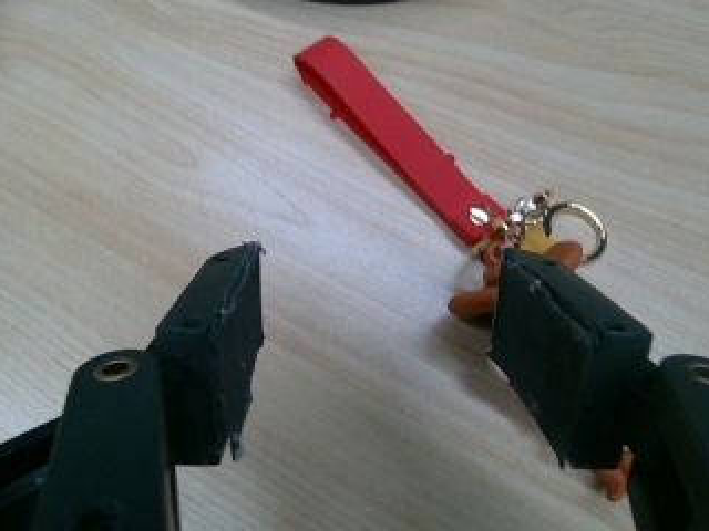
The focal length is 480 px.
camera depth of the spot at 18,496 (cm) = 6.3
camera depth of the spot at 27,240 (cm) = 16.0
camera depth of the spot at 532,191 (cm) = 17.8
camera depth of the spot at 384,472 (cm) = 13.7
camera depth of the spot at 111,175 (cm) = 17.2
